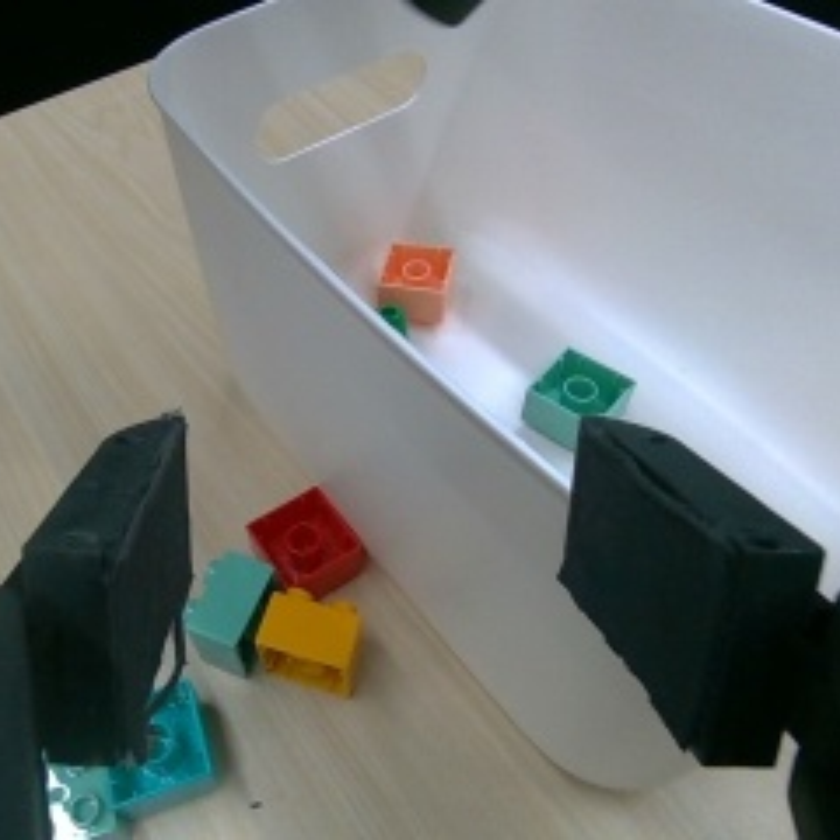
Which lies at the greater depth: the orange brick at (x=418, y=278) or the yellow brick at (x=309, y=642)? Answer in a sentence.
I'd go with the orange brick.

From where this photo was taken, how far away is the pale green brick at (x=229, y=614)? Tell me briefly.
Depth: 25.2 centimeters.

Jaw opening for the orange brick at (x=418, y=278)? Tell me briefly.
Probably around 3.2 centimeters.

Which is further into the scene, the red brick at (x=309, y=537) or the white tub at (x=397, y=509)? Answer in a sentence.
That would be the red brick.

